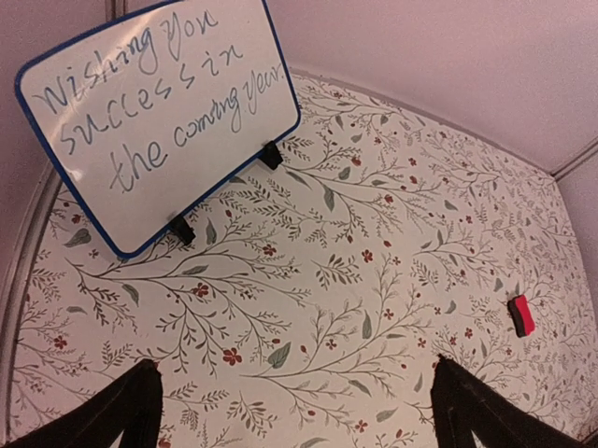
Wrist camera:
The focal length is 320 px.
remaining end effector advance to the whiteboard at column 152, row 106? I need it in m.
0.228

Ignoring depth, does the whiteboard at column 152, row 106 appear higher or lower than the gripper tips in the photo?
higher

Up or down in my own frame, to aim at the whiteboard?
up

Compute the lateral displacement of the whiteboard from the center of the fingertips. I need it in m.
0.138 left

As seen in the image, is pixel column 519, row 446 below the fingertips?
yes

